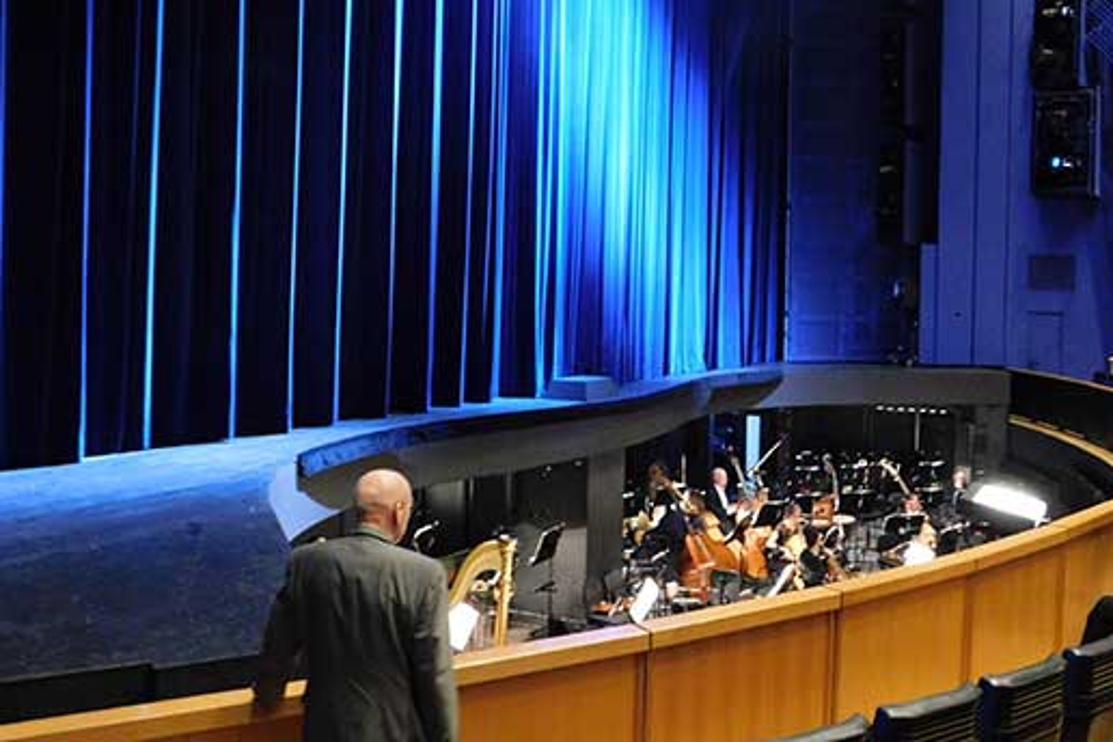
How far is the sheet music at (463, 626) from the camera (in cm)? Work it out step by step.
Endpoints: (470, 603), (454, 650)
Physical size ≈ 20.5 cm
Apparent size = √((470 - 454)² + (650 - 603)²) = 50 px
Focal length ≈ 1200 px
Depth = focal length × physical size / apparent size = 1200 × 20.5 / 50 = 492.0 cm
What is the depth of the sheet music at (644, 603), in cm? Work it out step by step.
Endpoints: (655, 580), (634, 622)
Physical size ≈ 28.3 cm
Apparent size = √((655 - 634)² + (622 - 580)²) = 47 px
Depth = focal length × physical size / apparent size = 1200 × 28.3 / 47 = 722.6 cm
